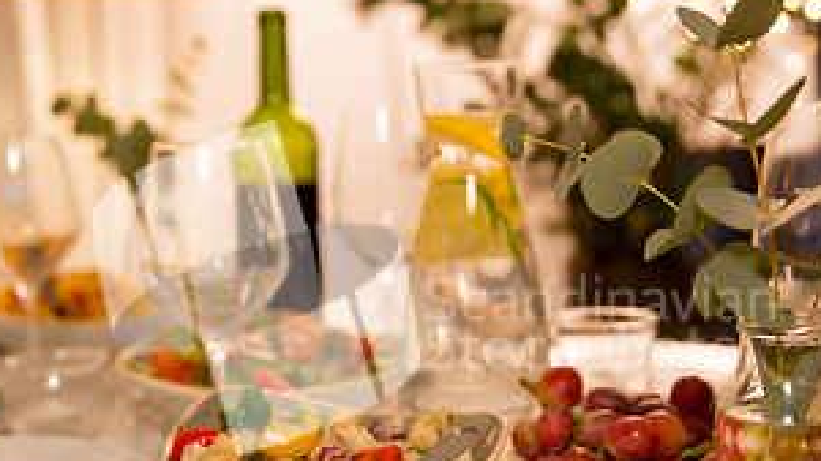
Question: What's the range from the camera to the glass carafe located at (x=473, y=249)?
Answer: 1.22 m

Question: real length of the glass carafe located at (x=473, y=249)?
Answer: 0.25 m

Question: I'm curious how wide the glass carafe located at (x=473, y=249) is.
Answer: 0.09 m

